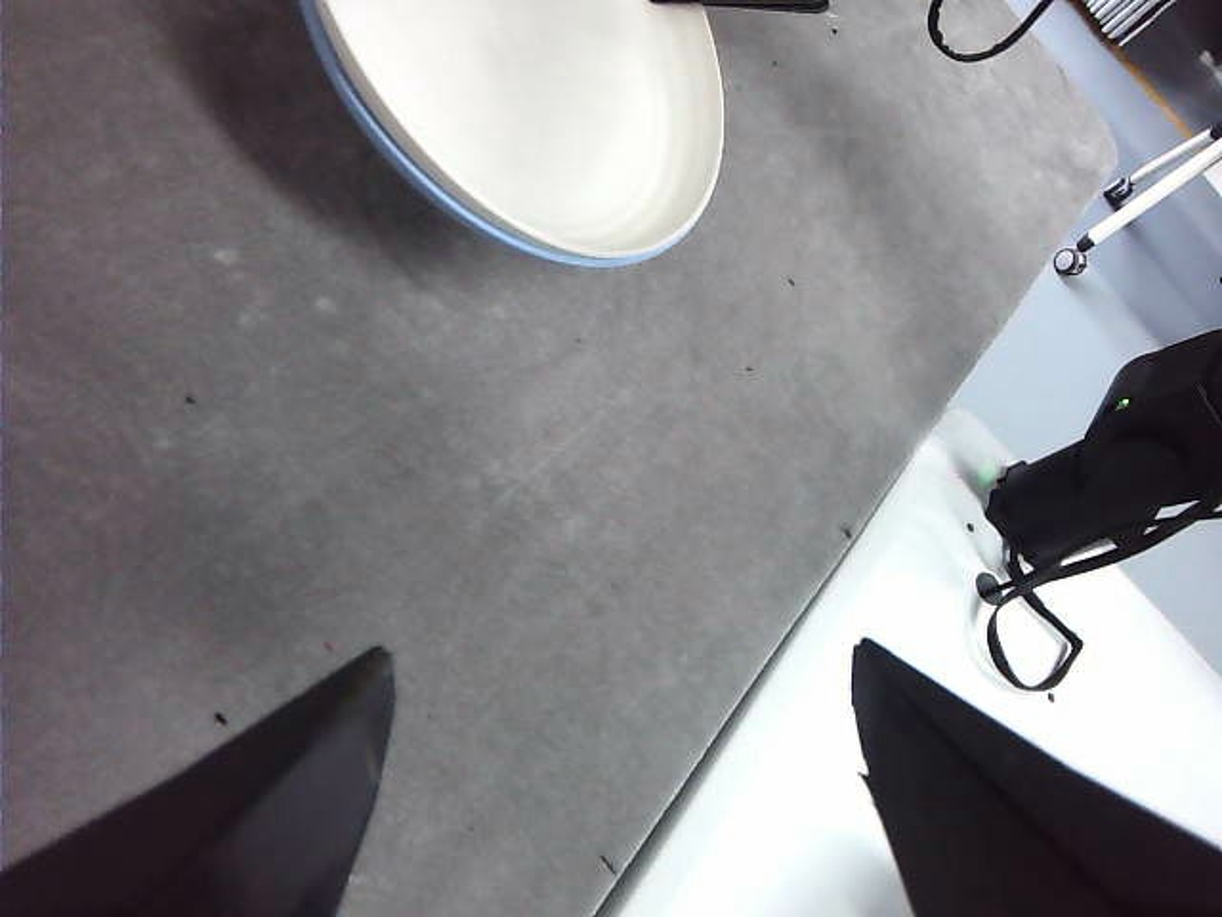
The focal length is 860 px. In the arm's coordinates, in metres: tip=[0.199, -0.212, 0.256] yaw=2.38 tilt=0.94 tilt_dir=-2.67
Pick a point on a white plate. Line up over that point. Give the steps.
White plate: pixel (537, 115)
Going straight down, the gripper lands at: (358, 836)
Offset right in the picture ≈ 0.024 m
Offset up in the picture ≈ 0.289 m
Picture right, in the arm's axes = (cos(yaw), sin(yaw)) = (cos(2.38), sin(2.38)) = (-0.724, 0.690)
Picture up, in the arm's axes = (-sin(yaw), cos(yaw)) = (-0.690, -0.724)
Move = offset right × picture right + offset up × picture up = 0.024 × (-0.724, 0.690) + 0.289 × (-0.690, -0.724) = (-0.217, -0.193) m
New position = tip + move = (0.199, -0.212) + (-0.217, -0.193) = (-0.018, -0.405) m
Distance to move = √((-0.217)² + (-0.193)²) = 0.290 m
Lined up before moving (within 0.02 m)? 0.290 ≥ 0.02, so no
